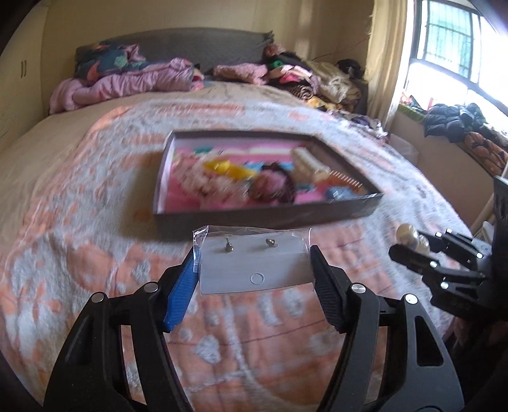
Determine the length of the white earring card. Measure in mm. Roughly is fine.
I'd put the white earring card at 64 millimetres.
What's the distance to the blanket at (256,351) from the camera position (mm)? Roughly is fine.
Roughly 118 millimetres from the viewpoint.
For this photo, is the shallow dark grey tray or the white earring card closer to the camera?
The white earring card is closest.
